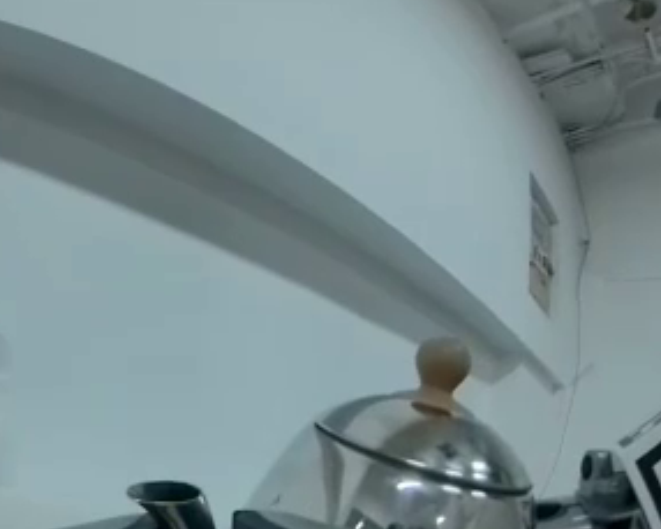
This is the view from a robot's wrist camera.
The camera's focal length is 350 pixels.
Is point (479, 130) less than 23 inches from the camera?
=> no
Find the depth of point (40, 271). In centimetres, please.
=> approx. 43.4 centimetres
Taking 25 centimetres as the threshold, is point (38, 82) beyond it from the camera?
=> yes
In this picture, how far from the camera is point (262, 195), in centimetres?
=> approx. 75.0 centimetres
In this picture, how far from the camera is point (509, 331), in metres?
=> approx. 1.221 metres
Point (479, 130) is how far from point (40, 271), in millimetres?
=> approx. 1325 millimetres
